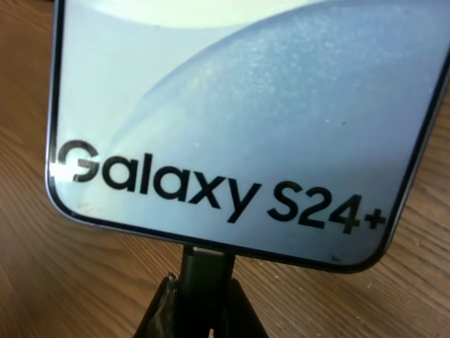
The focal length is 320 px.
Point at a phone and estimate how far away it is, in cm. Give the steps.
Location: (242, 110)
Edges: (47, 135), (427, 135)
Size in pixels = 427 − 47 = 380 px
Actual size ≈ 7.7 cm
Distance = focal length × actual size ÷ size in pixels = 320 × 7.7 ÷ 380 = 6.5 cm
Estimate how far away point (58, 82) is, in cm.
6.5
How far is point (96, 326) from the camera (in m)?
0.278
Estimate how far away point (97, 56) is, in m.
0.064
